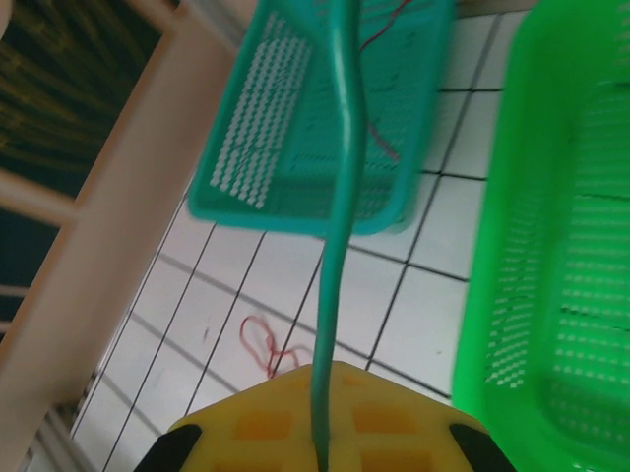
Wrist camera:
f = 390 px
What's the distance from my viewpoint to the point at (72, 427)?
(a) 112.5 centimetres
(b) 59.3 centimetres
b
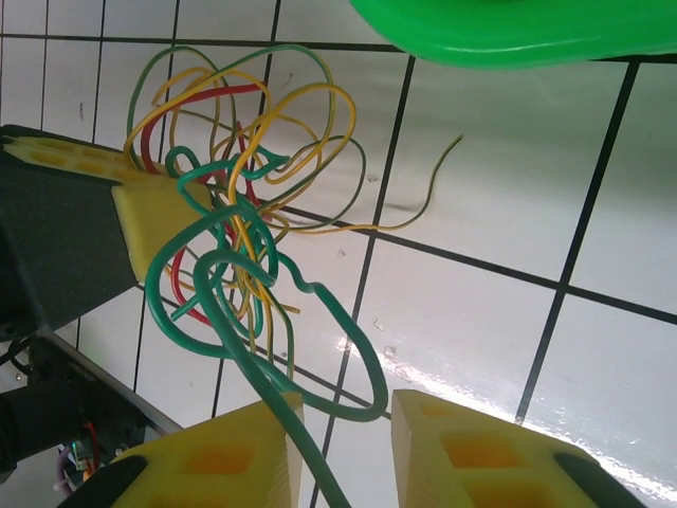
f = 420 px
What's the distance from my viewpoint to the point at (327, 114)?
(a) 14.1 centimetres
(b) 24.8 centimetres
b
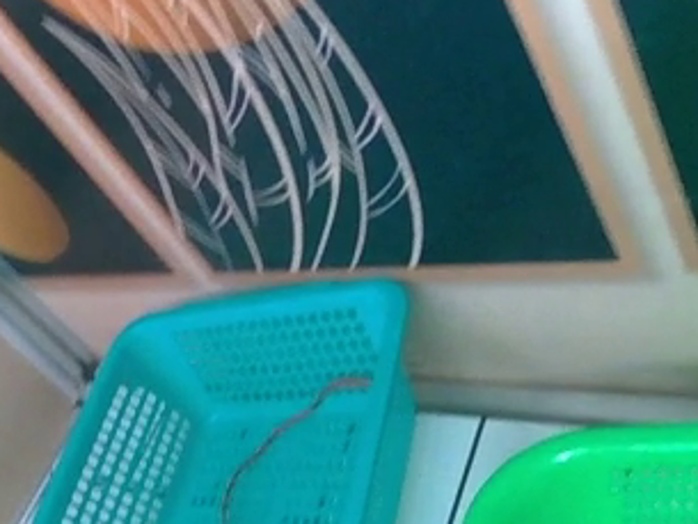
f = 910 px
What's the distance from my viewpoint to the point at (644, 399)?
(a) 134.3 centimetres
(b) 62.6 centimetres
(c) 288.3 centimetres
b
